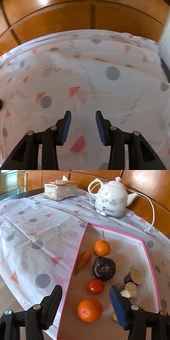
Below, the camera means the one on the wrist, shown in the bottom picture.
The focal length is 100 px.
> Would a 0.013 m slot accommodate the tomato seen at <95, 286> widthwise?
nope
> Can you tell how far the dark round root seen at <103, 268> is from the camera? I need it in m.
0.195 m
> How far away from the viewer does the worktop seen at <32, 230> sit? I need it in m.
0.270 m
> Which lies at a shorter distance from the camera: the tomato seen at <95, 286> or the carrot seen at <83, 261>?
the tomato
